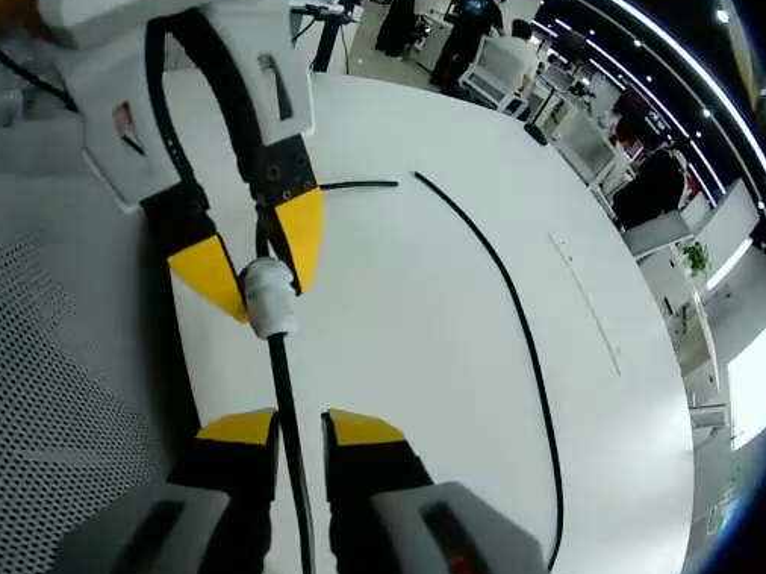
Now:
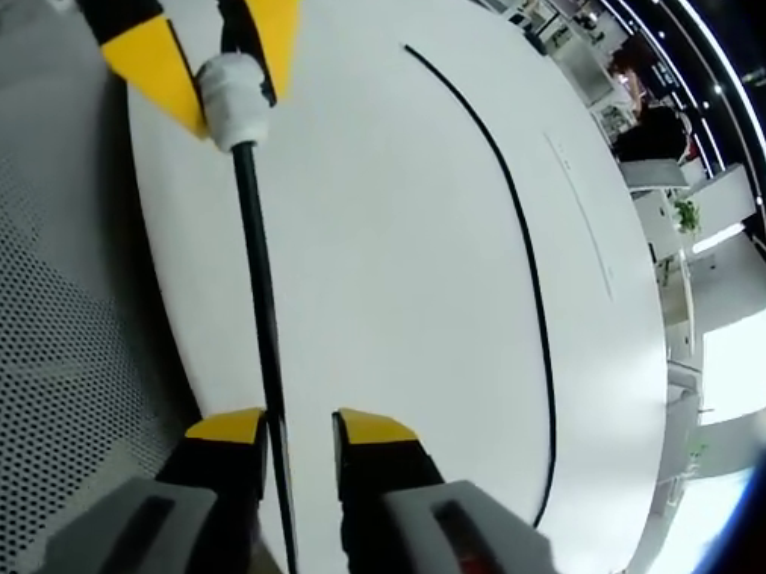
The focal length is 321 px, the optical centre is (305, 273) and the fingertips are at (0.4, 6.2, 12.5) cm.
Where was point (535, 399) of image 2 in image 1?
[539, 470]
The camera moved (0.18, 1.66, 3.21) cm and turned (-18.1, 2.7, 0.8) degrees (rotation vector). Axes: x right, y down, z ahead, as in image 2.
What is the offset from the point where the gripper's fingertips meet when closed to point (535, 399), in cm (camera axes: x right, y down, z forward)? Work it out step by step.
Match in image 1: (539, 470)
Lens distortion: too large to triangulate
Depth ≈ 23.1 cm
Right of the camera ≈ 21.9 cm
Down from the camera ≈ 12.0 cm
Offset = (right, down, depth) − fingertips = (21.9, 12.0, 23.1) − (0.4, 6.2, 12.5) = (21.5, 5.8, 10.6) cm
If I closed now, would that point be between the fingertips? no
